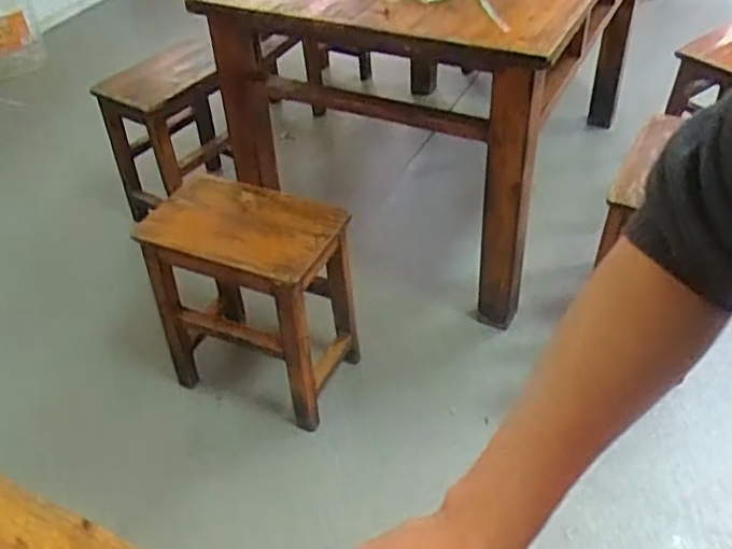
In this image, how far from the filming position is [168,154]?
2051 millimetres

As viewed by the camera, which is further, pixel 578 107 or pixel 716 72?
pixel 578 107

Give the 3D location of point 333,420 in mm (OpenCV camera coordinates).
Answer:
(-75, 333, 1641)

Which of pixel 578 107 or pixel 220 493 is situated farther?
pixel 578 107

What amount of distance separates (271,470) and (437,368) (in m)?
0.47

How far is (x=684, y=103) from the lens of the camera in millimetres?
2054

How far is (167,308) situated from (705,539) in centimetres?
118.8

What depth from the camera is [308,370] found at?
1502mm

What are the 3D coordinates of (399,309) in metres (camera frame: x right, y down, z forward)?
(0.086, 0.089, 1.829)

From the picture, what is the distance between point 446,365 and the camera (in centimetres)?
178.8

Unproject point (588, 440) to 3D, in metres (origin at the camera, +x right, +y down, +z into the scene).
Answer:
(0.124, 0.093, 0.401)

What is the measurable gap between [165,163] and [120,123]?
0.772 ft

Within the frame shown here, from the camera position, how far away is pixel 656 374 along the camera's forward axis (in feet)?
1.32

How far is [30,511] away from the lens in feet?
2.03

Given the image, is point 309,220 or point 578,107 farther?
point 578,107

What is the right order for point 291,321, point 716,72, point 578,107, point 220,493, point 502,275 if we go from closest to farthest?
point 291,321
point 220,493
point 502,275
point 716,72
point 578,107

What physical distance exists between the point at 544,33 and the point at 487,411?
848mm

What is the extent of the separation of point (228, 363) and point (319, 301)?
0.879 feet

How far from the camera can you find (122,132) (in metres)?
1.88

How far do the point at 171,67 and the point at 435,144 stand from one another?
98.0cm

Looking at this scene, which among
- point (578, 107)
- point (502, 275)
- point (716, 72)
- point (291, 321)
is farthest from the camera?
point (578, 107)

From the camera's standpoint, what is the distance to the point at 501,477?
39.7 centimetres

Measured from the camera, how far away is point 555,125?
2.41 meters
